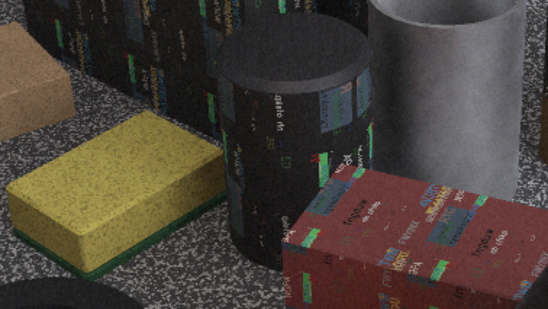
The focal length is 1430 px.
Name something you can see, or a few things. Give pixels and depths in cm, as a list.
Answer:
- can (289, 121): 64.8 cm

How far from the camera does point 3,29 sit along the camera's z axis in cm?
86.5

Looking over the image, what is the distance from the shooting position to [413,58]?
682 millimetres

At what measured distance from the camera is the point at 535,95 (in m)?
0.83

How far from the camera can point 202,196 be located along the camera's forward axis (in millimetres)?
739
